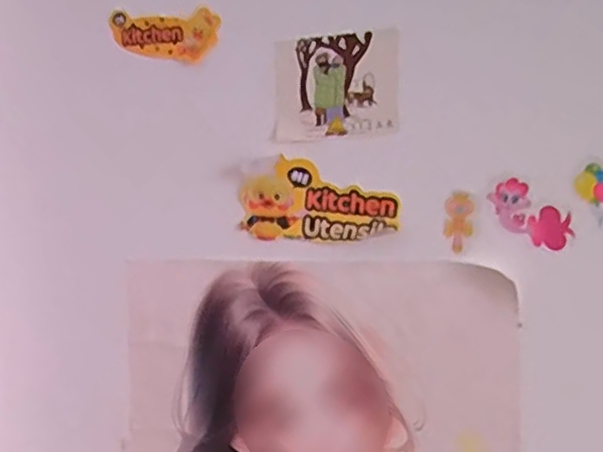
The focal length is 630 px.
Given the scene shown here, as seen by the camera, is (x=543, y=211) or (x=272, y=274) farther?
(x=272, y=274)

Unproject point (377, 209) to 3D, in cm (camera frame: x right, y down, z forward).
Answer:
(2.7, -0.6, 21.8)

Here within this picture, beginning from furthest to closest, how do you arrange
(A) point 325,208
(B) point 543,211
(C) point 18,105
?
(C) point 18,105 → (A) point 325,208 → (B) point 543,211

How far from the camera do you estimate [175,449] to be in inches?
9.64

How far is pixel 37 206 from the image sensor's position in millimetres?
292

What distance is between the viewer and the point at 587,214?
0.647ft

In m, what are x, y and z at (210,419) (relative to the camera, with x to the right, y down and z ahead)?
(-0.035, 0.074, 0.240)

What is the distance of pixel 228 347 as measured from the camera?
9.30 inches

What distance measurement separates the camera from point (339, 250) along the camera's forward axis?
222mm

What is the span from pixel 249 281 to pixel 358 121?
0.232ft

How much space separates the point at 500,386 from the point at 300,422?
0.072 meters

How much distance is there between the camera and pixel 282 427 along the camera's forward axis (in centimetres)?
23.1

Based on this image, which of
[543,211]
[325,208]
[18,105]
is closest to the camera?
[543,211]

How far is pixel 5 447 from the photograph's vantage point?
271 millimetres

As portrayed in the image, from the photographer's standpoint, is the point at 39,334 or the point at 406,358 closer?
the point at 406,358

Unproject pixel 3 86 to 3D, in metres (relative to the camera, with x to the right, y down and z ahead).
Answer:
(-0.131, -0.061, 0.274)

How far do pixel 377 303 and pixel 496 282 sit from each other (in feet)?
0.133

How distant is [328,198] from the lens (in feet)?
0.734

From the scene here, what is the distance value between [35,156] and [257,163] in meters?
0.126

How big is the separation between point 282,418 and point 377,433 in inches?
1.39

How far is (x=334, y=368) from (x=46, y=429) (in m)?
0.147

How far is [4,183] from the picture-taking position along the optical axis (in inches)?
10.87
